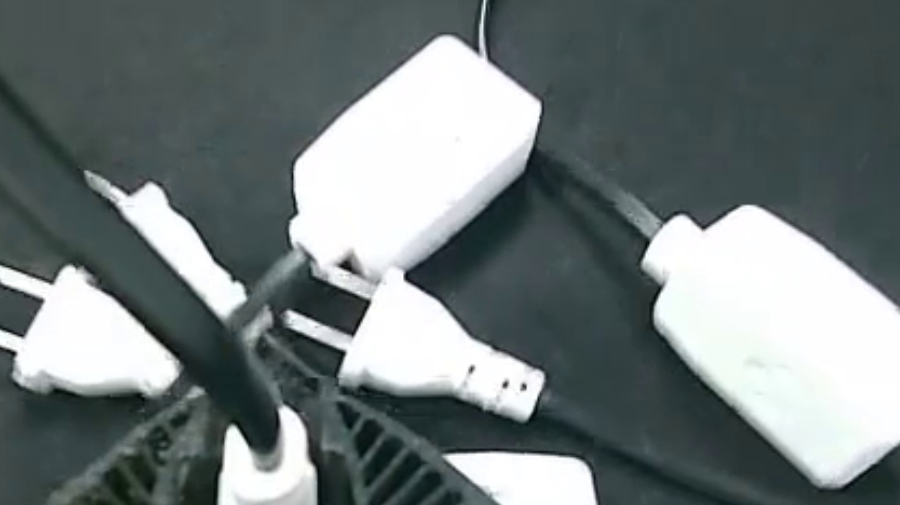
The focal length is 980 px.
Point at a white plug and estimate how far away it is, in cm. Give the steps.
Pixel: (411, 162)
Edges: (309, 252), (509, 77)
Size in pixels = √((509 - 309)² + (252 - 77)²) = 266 px
Real size ≈ 5.7 cm
Depth = focal length × real size / size in pixels = 980 × 5.7 / 266 = 21.0 cm
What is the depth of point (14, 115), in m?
0.07
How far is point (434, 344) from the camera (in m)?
0.19
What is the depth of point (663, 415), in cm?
19.3
